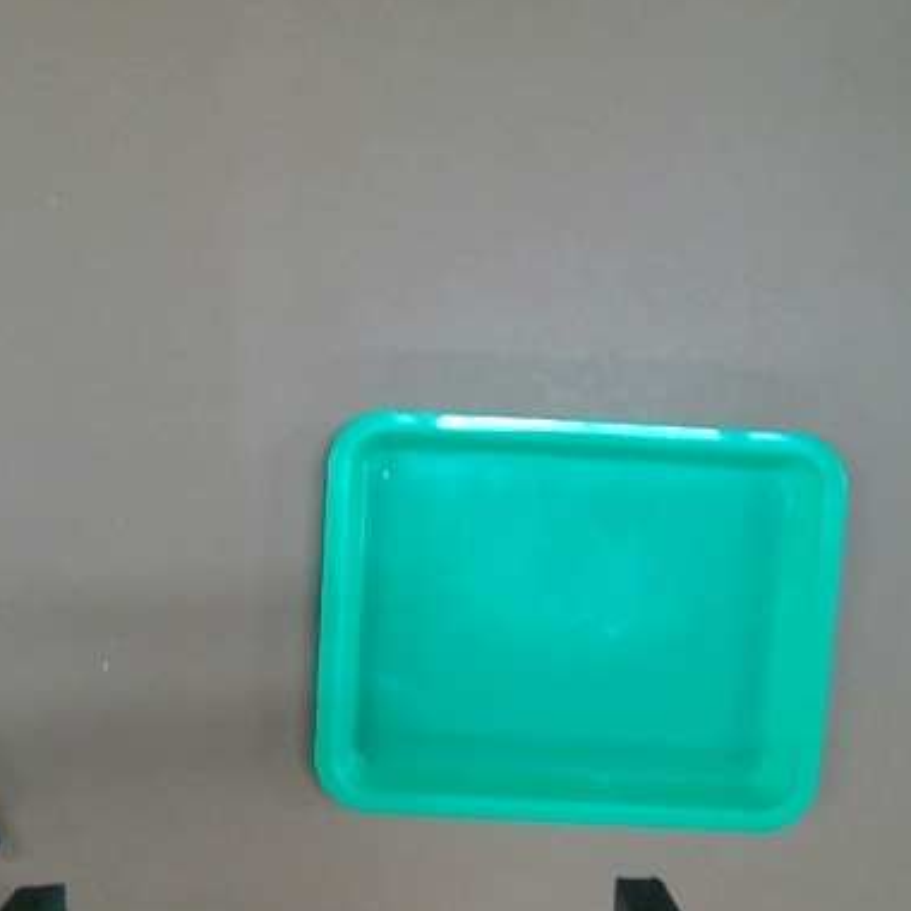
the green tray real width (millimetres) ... 329
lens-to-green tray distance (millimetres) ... 624
